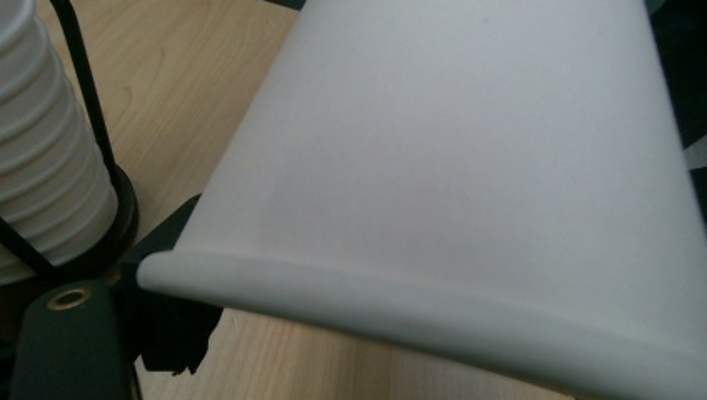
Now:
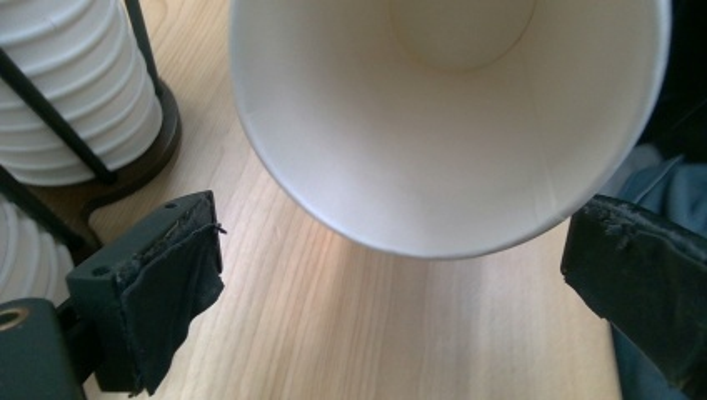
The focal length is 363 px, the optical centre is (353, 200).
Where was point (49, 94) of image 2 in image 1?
out of view
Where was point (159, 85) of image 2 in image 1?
[116, 175]
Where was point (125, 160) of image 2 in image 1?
[74, 254]
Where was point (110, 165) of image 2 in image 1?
[55, 261]
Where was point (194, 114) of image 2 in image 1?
[152, 200]
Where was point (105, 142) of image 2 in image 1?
[51, 239]
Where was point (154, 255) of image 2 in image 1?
on the gripper
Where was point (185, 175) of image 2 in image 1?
hidden
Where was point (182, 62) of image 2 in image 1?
[143, 148]
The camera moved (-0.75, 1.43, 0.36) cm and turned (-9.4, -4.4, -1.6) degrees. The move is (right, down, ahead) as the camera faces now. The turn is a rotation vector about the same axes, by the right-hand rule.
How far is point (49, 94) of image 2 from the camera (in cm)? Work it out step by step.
Match in image 1: out of view, so can't triangulate
Depth ≈ 14.1 cm
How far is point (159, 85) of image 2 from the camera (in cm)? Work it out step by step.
Match in image 1: (116, 175)
Lens distortion: small
Without the rotation = (116, 175) rotated by (9.4, 4.4, 1.6) degrees = (150, 110)
Disparity in y = 110 - 85 = 25 px
Pixels from centre = 110 - 200 = -90 px
Depth = (focal length · move down - pixels from centre · move ahead) / disparity = (363 · 1.43 - (-90) · 0.36) / 25 = (519.09 - (-32.4)) / 25 = 551.49 / 25 = 22.1 cm
